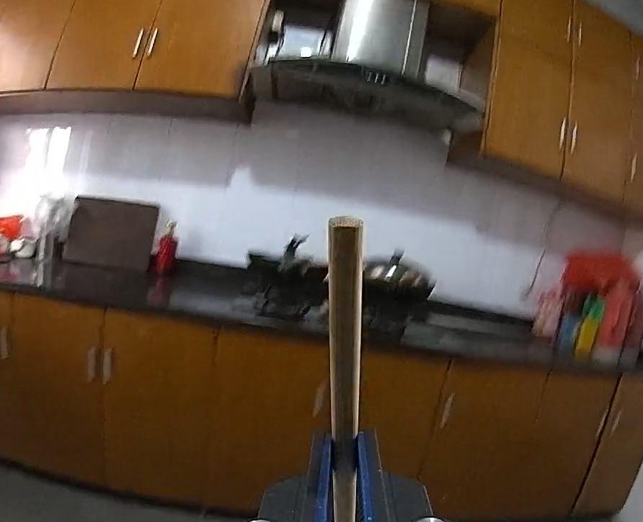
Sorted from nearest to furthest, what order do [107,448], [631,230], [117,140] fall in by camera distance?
[107,448], [117,140], [631,230]

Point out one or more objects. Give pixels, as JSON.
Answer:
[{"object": "wooden chopstick", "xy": [344, 333]}]

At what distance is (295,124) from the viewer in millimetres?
1888

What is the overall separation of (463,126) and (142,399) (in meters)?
1.580

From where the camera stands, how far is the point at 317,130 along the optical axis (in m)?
1.897

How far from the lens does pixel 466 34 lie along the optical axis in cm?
177.9

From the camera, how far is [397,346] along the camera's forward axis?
138.7 centimetres

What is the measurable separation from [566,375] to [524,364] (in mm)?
212

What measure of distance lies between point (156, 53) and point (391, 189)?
1.134 metres

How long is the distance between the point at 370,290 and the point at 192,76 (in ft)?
3.374

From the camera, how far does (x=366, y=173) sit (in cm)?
192.4

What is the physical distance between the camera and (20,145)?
176.8 cm

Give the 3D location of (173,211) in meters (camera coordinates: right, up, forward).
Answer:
(-0.639, 0.229, 1.853)

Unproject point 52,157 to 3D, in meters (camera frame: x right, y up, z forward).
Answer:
(-1.257, 0.534, 1.789)

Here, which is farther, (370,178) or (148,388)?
(370,178)

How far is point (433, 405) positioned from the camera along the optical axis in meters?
1.408

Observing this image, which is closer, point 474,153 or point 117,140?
point 474,153

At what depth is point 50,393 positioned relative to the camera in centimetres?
128.0
